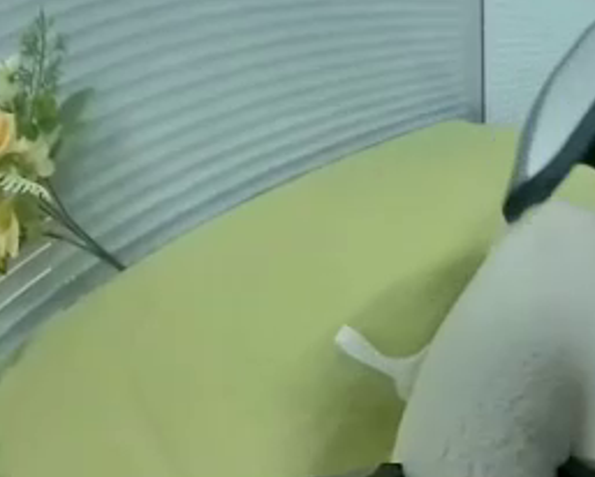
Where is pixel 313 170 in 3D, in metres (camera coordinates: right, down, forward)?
(0.020, -0.093, 0.501)

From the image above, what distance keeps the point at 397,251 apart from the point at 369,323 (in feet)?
0.272

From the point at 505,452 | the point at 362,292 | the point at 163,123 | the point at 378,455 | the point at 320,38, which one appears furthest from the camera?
the point at 320,38

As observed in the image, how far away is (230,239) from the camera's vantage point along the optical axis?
0.385m

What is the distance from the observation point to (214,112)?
0.437 m

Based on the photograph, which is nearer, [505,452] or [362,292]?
[505,452]

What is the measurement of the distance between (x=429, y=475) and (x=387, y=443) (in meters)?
0.080

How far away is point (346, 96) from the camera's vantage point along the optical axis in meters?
0.518

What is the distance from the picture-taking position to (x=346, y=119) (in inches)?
20.87

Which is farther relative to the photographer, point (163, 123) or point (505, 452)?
point (163, 123)

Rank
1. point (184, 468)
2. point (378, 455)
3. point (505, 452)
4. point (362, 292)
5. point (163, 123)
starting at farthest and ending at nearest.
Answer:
point (163, 123)
point (362, 292)
point (184, 468)
point (378, 455)
point (505, 452)

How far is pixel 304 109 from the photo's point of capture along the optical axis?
1.620 feet

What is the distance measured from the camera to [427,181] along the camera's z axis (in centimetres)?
38.4

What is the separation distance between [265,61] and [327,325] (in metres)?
0.353

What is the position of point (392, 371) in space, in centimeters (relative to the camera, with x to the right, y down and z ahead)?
(4.9, 7.5, 18.4)

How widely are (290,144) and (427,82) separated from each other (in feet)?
0.929

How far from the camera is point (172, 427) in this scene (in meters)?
0.207

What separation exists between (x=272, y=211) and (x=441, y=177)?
196 mm

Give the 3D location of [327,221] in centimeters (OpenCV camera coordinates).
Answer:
(2.9, -1.7, 35.9)

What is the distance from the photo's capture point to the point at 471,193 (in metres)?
0.336

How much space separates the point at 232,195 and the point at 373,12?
330mm

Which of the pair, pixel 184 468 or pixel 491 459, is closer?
pixel 491 459

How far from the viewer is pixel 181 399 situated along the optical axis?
22.3 cm
